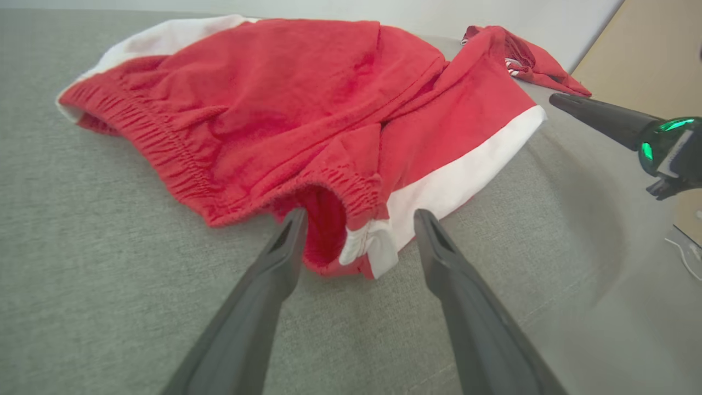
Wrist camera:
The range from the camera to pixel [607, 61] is 91.9 cm.
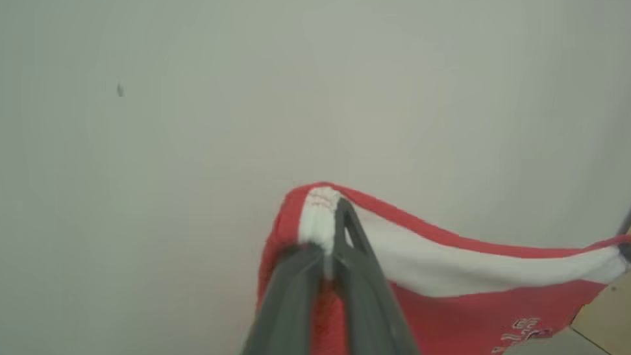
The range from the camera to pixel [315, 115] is 31.7 cm.
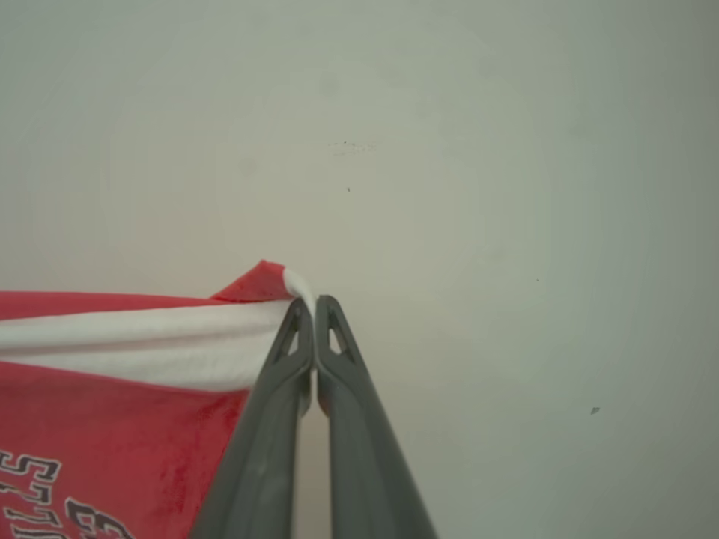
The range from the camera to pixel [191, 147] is 29.1 cm.
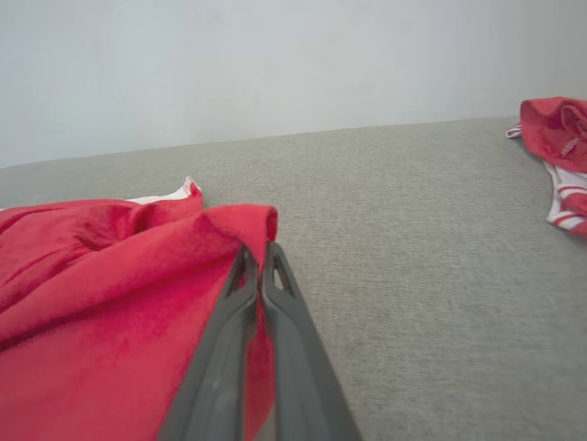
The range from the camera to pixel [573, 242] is 18.5 cm.
